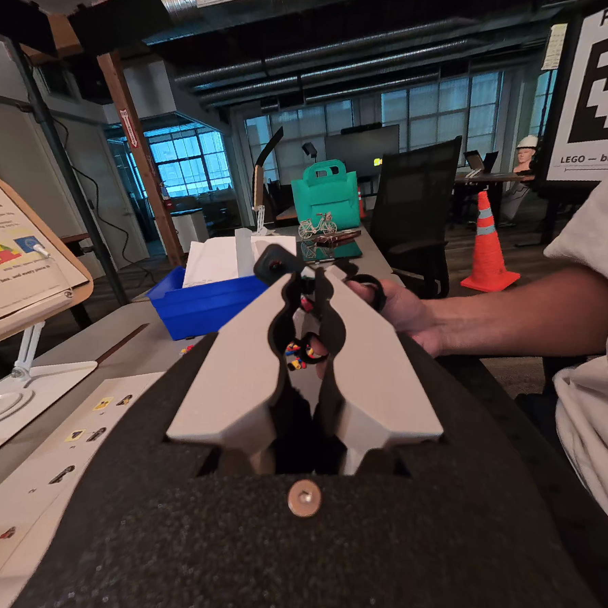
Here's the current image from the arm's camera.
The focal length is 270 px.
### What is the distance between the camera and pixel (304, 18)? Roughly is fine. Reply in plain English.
In this image, the depth of pixel (304, 18) is roughly 4.1 m.

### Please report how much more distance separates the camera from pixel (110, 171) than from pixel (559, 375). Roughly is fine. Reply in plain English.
The depth offset of pixel (110, 171) relative to pixel (559, 375) is 4.7 m.

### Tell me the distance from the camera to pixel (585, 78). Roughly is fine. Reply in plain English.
Along the camera's viewing axis, pixel (585, 78) is 0.5 m out.

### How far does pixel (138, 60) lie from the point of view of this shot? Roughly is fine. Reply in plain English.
The camera sees pixel (138, 60) at a depth of 4.6 m.

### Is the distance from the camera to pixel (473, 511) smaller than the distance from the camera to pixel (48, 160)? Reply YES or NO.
YES

